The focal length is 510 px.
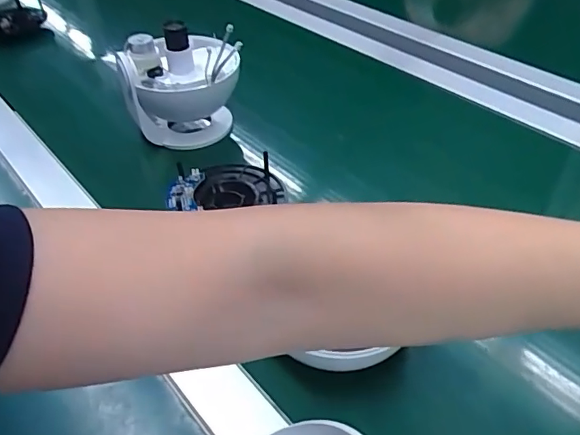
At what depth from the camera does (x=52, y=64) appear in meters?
0.725

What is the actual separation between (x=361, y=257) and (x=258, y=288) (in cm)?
4.1

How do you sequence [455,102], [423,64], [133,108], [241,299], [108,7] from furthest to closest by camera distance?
1. [108,7]
2. [423,64]
3. [455,102]
4. [133,108]
5. [241,299]

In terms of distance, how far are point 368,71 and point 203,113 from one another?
25.5cm

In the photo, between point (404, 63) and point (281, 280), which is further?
point (404, 63)

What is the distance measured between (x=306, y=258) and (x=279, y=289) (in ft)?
0.053

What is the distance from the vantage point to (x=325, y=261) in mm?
198

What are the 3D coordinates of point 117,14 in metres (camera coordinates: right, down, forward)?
(-0.428, -0.505, 1.277)

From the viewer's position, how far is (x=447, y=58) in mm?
673

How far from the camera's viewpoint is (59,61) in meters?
0.726

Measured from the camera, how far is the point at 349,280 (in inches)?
7.88

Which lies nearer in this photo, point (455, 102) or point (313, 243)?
point (313, 243)

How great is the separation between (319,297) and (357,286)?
0.051ft

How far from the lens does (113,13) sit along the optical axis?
4.229 feet

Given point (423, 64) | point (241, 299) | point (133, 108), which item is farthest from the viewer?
point (423, 64)

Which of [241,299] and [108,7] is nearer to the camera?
[241,299]

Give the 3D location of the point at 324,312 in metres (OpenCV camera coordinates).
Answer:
(0.014, 0.038, 0.204)

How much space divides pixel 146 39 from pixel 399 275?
401 mm

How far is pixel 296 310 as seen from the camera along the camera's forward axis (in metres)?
0.203

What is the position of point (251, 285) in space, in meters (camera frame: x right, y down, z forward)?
(-0.015, 0.026, 0.197)

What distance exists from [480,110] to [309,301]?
45.2cm

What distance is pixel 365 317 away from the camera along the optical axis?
0.205 m

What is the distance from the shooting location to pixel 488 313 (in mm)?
213
